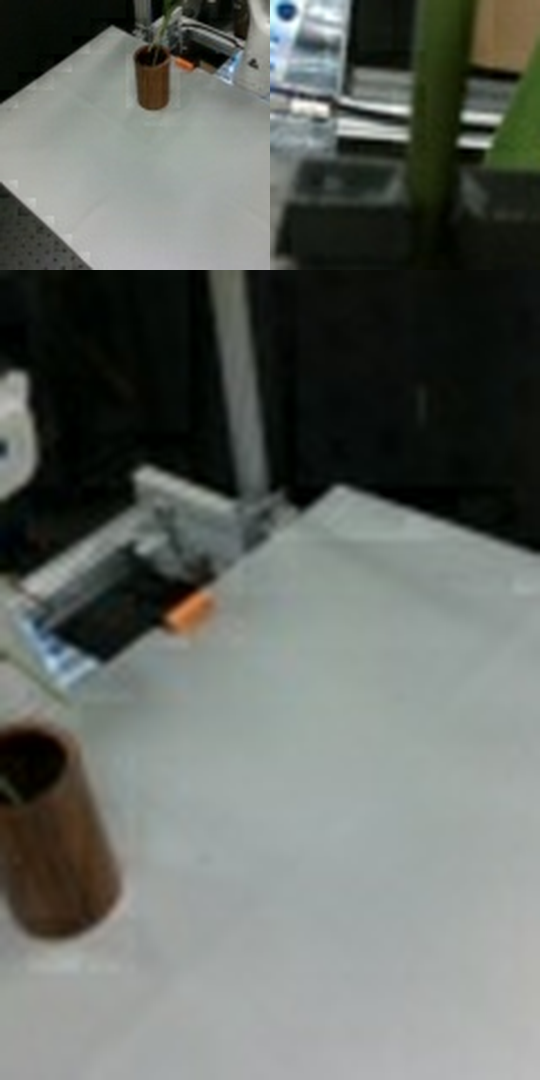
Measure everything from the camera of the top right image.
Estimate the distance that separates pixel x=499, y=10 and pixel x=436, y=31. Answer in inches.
34.3in
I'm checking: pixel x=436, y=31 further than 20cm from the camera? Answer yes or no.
No
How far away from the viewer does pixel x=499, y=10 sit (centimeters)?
Close to 90.8cm.
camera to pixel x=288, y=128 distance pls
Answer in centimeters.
I'd say 55.6cm.
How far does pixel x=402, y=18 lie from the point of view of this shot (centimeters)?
Somewhere near 146.1cm.
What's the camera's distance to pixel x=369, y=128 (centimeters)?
60.3cm from the camera.
